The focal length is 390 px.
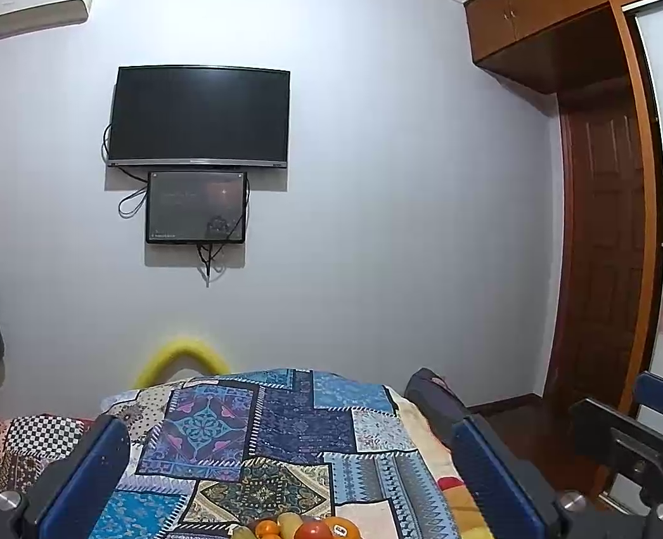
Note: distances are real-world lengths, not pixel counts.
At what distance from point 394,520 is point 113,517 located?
43.0cm

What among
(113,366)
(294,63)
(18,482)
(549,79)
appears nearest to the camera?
(18,482)

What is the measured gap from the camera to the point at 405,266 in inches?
71.68

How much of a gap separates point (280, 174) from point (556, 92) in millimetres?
1869

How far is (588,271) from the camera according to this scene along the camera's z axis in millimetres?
1897

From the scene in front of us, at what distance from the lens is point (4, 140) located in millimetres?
1172

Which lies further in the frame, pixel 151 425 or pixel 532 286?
pixel 532 286

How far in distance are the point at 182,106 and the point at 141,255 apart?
623 millimetres

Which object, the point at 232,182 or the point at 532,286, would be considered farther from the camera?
the point at 532,286

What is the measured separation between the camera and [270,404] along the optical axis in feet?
2.615

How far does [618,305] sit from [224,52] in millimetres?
2282

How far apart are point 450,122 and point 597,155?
92.4 centimetres

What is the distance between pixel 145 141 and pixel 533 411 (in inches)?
100.28

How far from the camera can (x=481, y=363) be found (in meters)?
2.053

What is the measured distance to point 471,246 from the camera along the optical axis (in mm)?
1942

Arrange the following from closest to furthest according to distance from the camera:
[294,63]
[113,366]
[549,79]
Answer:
[113,366]
[294,63]
[549,79]

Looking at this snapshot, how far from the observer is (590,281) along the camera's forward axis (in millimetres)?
1885

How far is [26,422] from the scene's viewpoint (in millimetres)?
760

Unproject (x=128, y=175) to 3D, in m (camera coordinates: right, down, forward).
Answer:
(-0.801, -0.397, 1.389)

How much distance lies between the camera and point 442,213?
73.46 inches

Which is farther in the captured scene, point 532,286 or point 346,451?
point 532,286

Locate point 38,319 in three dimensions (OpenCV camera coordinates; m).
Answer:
(-1.215, 0.184, 1.284)

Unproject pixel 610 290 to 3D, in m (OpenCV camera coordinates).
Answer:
(1.540, 0.069, 1.738)
